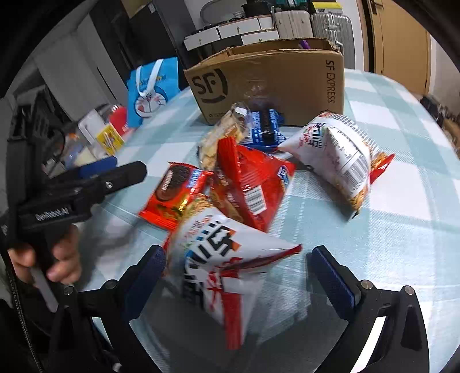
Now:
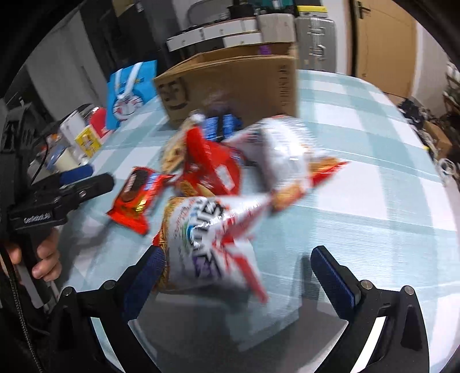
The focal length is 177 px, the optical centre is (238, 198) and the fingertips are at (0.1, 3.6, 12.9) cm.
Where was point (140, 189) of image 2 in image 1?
[181, 186]
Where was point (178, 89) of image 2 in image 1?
[214, 81]
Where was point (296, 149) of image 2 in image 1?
[362, 147]
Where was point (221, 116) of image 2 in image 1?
[265, 111]
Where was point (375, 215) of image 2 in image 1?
[418, 214]
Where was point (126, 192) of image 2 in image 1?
[163, 189]
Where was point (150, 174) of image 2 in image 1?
[192, 170]
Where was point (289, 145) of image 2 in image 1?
[356, 144]
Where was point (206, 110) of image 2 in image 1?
[246, 104]
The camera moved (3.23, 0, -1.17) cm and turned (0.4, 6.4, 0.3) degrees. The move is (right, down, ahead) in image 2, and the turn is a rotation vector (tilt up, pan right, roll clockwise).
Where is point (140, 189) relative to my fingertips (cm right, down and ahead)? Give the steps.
In image 1: (181, 186)
Lens distortion: too large to triangulate
Depth by eye: about 17.2 cm
Right of the camera: about -10.6 cm
Down from the camera: about -1.0 cm
From the fingertips = (right, down, depth) - fingertips = (-10.6, -1.0, 17.2) - (0.1, 3.6, 12.9) = (-10.7, -4.6, 4.3) cm
Is that point where the fingertips would close? no
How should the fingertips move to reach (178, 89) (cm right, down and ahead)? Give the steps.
In image 1: (214, 81)
Lens distortion: too large to triangulate
Depth by eye: about 21.9 cm
Right of the camera: about -9.1 cm
Down from the camera: about -16.6 cm
From the fingertips = (right, down, depth) - fingertips = (-9.1, -16.6, 21.9) - (0.1, 3.6, 12.9) = (-9.2, -20.2, 9.0) cm
Is that point where the fingertips would close? no
